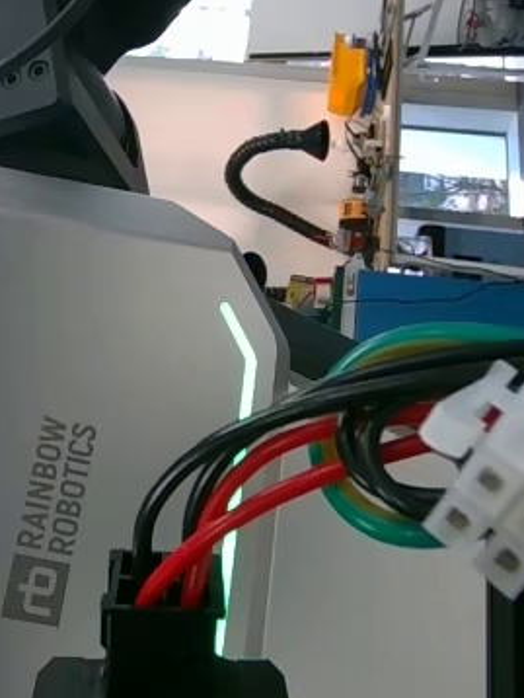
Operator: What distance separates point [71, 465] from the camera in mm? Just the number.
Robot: 219
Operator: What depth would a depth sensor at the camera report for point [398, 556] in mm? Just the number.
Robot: 270
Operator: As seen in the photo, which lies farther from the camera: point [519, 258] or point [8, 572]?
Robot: point [519, 258]
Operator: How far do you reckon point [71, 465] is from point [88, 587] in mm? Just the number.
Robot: 34
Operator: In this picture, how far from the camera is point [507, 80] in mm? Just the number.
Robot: 3658
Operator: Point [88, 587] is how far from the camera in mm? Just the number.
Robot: 212
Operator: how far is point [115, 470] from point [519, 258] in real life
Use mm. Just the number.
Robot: 3077
